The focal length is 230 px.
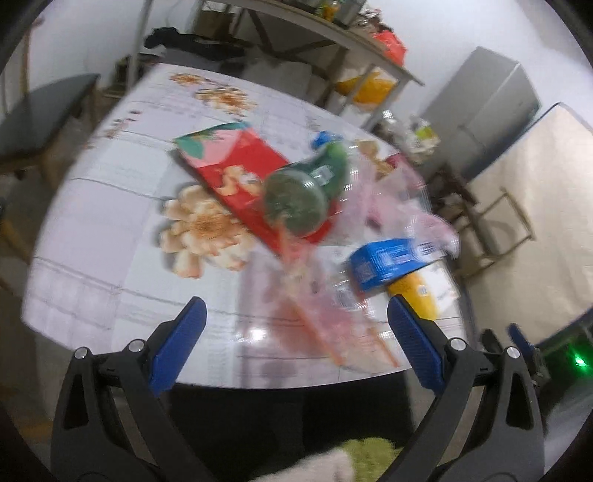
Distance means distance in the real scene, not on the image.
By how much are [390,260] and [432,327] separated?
18.5cm

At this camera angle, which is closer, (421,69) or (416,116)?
(421,69)

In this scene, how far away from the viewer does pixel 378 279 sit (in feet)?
0.79

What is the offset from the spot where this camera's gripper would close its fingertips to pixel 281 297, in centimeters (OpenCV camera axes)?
(-1.5, 2.3, 8.0)

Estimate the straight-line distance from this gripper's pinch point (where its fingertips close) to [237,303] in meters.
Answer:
0.08

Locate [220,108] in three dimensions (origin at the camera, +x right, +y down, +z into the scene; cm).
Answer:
(-14.3, -23.8, 35.7)

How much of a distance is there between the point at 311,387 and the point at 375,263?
0.15 m

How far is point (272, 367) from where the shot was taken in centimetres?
16.9

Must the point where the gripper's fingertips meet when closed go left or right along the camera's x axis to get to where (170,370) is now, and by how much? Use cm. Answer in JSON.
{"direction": "left", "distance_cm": 4.6}

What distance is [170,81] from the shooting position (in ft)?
1.16

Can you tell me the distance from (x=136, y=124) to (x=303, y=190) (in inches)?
10.86

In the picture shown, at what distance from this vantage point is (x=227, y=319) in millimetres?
176

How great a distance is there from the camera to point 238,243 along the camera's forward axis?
223mm

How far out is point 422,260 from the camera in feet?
0.97

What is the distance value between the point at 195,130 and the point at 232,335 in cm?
28.6

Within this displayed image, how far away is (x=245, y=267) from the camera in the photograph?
8.30 inches

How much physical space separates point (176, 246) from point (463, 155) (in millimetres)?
2177

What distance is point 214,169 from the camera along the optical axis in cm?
25.3

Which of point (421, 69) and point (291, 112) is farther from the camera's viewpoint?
point (421, 69)

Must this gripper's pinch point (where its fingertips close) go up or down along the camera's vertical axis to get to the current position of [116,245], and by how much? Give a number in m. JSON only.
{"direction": "up", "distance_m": 0.027}

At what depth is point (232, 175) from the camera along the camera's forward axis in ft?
0.87

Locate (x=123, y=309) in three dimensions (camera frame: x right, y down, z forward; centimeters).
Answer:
(-14.0, 5.9, 13.6)

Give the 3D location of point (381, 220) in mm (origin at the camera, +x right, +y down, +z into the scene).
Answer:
(135, -26, 350)

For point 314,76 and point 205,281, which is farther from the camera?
point 314,76

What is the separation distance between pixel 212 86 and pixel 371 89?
1541 mm

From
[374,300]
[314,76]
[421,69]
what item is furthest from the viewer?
[421,69]

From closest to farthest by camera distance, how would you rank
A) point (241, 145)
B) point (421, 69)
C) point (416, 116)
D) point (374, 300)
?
1. point (374, 300)
2. point (241, 145)
3. point (421, 69)
4. point (416, 116)
